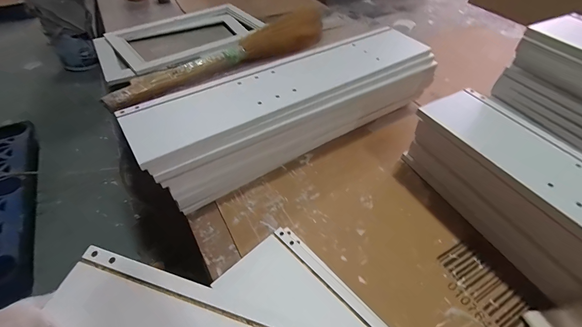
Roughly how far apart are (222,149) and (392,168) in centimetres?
30.9

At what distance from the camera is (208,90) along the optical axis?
0.459 metres

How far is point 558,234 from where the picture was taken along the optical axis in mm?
404

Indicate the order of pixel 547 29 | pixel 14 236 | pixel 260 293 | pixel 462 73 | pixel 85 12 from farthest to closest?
pixel 85 12 > pixel 14 236 > pixel 462 73 > pixel 547 29 > pixel 260 293

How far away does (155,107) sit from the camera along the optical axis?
43.1cm

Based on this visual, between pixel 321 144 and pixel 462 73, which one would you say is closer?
pixel 321 144

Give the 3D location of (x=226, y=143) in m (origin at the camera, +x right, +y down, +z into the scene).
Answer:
(-0.090, -0.028, 0.411)

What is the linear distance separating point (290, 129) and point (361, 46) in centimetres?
24.5

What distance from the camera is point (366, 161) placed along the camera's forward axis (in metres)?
0.543

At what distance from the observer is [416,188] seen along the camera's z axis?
1.689 feet

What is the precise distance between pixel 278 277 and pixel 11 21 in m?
2.611

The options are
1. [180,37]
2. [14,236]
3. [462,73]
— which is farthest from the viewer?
[14,236]

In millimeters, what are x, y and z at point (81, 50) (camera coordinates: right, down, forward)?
(-1333, -717, 1870)

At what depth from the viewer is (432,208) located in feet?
1.609

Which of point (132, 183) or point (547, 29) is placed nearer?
point (547, 29)

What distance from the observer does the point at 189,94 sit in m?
0.450

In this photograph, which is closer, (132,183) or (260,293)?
(260,293)

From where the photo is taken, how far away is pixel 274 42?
0.782 meters

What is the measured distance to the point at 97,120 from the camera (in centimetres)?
165.5

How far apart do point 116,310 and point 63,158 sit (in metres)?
1.627

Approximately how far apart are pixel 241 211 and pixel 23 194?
122.0 centimetres

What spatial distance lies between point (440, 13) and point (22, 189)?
1737 mm

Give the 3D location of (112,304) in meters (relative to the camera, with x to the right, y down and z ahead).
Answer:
(-0.160, 0.126, 0.263)
